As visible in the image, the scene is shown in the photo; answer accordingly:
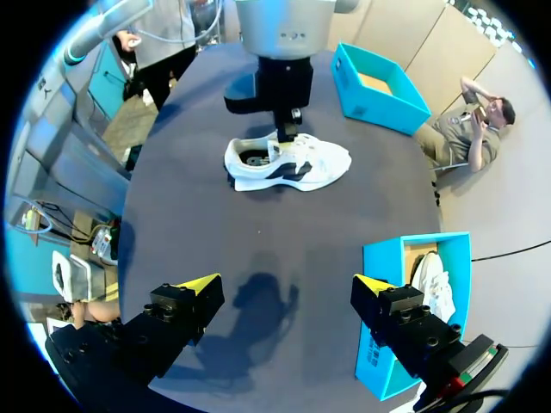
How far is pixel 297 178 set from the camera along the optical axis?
1.272ft

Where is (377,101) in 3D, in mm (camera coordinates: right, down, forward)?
(270, -333, 422)

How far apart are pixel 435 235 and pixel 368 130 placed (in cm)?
39.2

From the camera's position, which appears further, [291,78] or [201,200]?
[201,200]

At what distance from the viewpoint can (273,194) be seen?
0.413 metres

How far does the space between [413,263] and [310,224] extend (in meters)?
0.320

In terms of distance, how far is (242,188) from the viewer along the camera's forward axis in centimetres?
40.2

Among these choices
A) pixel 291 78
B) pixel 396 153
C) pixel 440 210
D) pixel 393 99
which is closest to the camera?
pixel 291 78

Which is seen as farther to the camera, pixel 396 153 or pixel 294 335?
pixel 396 153

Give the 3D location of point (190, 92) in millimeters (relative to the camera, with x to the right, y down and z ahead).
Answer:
(-353, -435, 485)

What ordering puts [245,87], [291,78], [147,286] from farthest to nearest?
[147,286], [245,87], [291,78]

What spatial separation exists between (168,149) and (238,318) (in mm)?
481

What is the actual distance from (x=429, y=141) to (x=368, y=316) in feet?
4.196

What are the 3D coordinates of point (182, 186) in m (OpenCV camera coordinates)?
(-0.262, -0.063, 0.394)

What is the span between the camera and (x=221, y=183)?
0.407 meters

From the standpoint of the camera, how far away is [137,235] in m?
0.344

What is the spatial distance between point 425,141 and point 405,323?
127.2cm

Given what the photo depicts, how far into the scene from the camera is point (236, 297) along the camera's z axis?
1.128 ft

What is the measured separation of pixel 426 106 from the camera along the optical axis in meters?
0.420

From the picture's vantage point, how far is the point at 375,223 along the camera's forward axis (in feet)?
1.392

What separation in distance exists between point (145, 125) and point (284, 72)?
6.453 ft

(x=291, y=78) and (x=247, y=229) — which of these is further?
(x=247, y=229)

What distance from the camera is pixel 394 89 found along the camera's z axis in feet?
1.896
